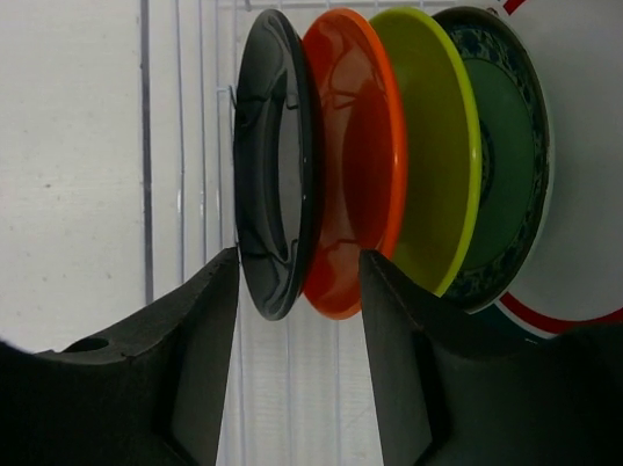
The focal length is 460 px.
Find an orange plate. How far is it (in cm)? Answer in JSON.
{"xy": [362, 161], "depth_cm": 18.4}
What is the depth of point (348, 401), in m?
0.30
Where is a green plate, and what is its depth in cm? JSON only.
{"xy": [514, 135], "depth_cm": 19.0}
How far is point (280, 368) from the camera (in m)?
0.30
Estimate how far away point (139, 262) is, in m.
0.30
